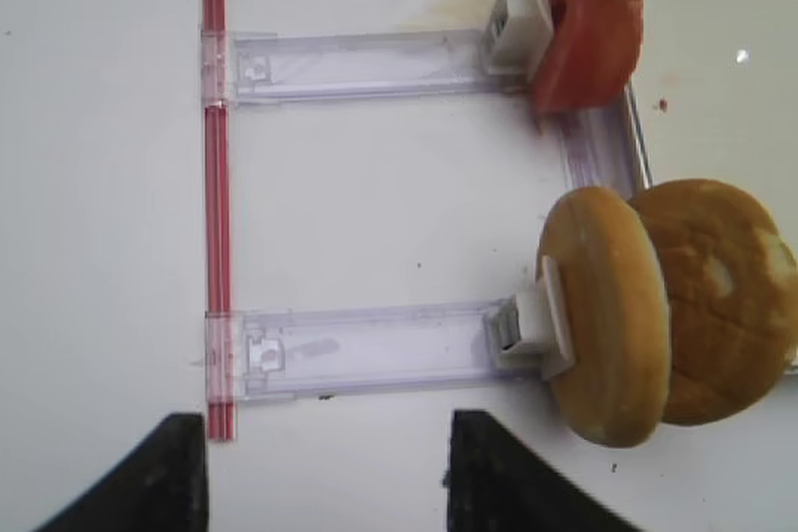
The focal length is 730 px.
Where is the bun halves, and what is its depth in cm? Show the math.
Pixel: (605, 315)
Edges: (599, 187), (611, 446)
Apparent size = √((611 − 599)² + (446 − 187)²) = 259 px
True size ≈ 8.5 cm
Distance = focal length × true size ÷ apparent size = 730 × 8.5 ÷ 259 = 24.0 cm
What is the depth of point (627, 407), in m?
0.225
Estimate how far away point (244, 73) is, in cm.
34.9
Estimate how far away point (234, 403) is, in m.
0.305
